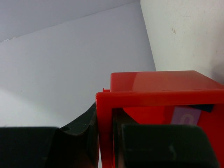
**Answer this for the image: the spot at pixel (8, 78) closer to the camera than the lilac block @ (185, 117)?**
no

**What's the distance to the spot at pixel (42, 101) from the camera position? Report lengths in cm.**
around 66.1 cm

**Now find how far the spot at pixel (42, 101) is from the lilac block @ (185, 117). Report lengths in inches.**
around 26.3 in

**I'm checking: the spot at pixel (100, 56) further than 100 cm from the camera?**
no

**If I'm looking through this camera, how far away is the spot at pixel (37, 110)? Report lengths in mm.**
around 672 mm

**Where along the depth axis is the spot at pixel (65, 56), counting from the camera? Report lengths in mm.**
around 607 mm

